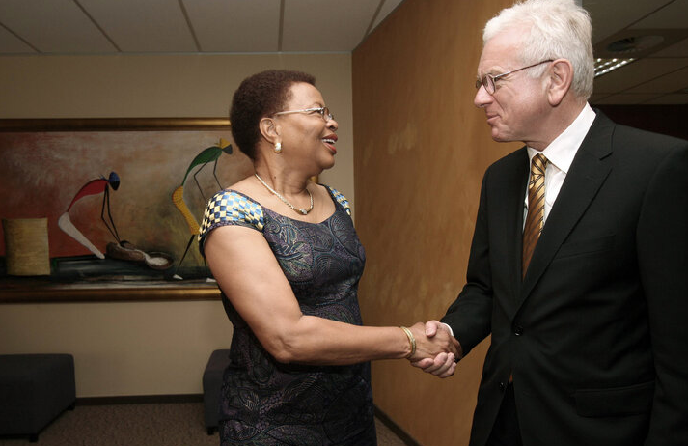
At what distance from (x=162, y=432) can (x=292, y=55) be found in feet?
10.6

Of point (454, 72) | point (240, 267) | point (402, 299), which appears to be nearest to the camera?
point (240, 267)

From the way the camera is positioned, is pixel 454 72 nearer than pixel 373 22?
Yes

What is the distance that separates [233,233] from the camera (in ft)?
4.21

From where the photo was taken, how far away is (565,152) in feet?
4.22

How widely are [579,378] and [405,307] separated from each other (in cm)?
239

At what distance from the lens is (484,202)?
1.55m

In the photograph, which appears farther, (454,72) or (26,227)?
(26,227)

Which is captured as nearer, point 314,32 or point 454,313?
point 454,313

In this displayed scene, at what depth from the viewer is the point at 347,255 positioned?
149 cm

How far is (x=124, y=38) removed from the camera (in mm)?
3976

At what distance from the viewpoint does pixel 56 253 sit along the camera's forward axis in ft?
14.4

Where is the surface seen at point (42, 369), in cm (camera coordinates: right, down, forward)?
(-229, 111, 387)

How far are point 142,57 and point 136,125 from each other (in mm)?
587

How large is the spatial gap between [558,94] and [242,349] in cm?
106

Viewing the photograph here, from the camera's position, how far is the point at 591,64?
129cm

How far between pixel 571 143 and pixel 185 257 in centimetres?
374

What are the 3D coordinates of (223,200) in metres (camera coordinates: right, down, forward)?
(-0.32, -0.06, 1.34)

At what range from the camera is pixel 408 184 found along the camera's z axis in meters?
3.43

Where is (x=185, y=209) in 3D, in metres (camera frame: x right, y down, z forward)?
(-1.37, -0.11, 4.42)

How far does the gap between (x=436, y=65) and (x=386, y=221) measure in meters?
1.24

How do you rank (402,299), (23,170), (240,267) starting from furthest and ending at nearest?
1. (23,170)
2. (402,299)
3. (240,267)

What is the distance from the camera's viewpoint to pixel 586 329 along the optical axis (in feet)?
3.72
